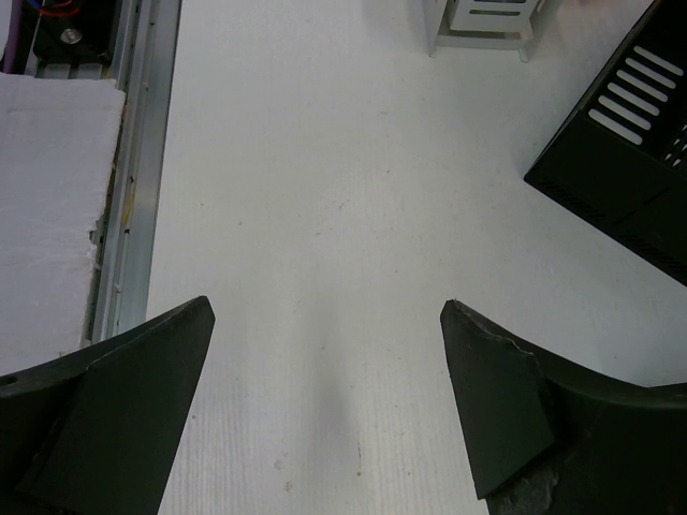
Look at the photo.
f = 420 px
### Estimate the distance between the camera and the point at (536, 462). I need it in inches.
3.1 in or so.

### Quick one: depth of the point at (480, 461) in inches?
Roughly 4.4 in from the viewpoint.

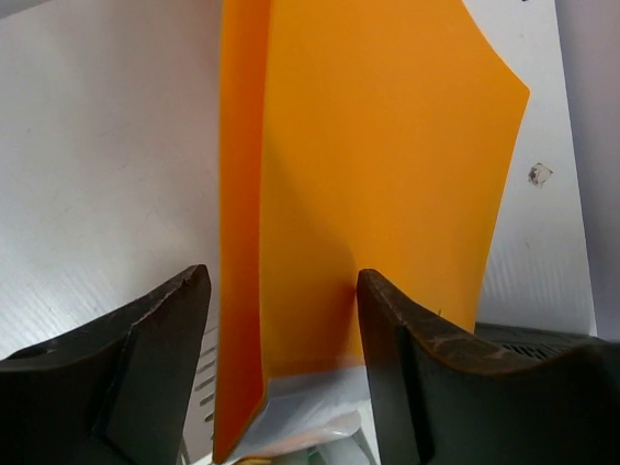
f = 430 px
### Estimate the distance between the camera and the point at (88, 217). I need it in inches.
9.8 in or so.

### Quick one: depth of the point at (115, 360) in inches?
Roughly 3.0 in from the viewpoint.

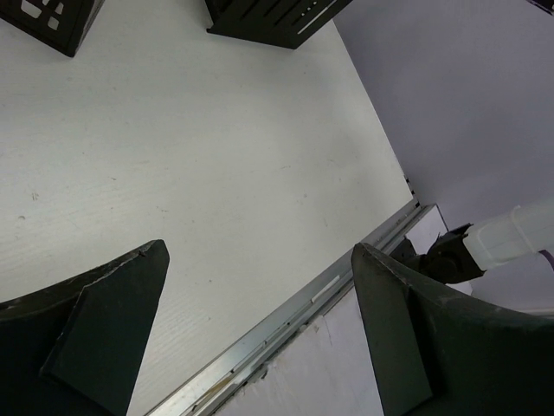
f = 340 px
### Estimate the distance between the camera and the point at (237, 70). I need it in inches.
18.8 in or so.

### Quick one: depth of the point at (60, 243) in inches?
Roughly 10.9 in from the viewpoint.

